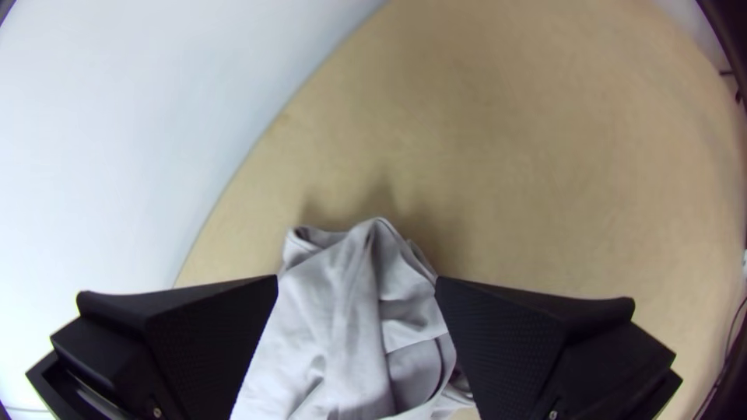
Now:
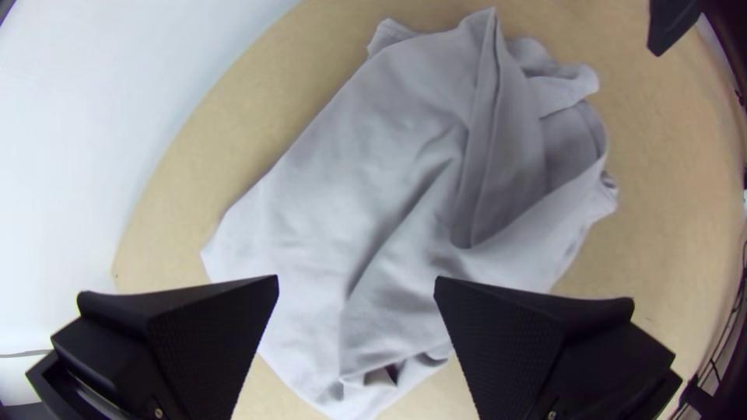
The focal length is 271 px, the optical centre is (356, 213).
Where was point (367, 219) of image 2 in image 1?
[292, 391]
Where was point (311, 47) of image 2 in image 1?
[255, 226]
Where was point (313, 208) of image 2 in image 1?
[262, 379]
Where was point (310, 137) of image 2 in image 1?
hidden
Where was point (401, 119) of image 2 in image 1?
[302, 338]
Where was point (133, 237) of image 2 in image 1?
hidden
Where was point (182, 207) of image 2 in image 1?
hidden
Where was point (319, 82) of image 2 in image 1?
[263, 266]
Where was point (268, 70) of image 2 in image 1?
[230, 242]
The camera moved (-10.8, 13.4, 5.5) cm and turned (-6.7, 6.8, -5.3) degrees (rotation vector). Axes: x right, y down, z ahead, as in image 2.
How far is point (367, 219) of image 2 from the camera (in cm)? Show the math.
In image 1: (292, 391)
Lens distortion: too large to triangulate
Depth ≈ 16.5 cm
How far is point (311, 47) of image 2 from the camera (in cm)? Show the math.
In image 1: (255, 226)
Lens distortion: too large to triangulate
Depth ≈ 22.9 cm
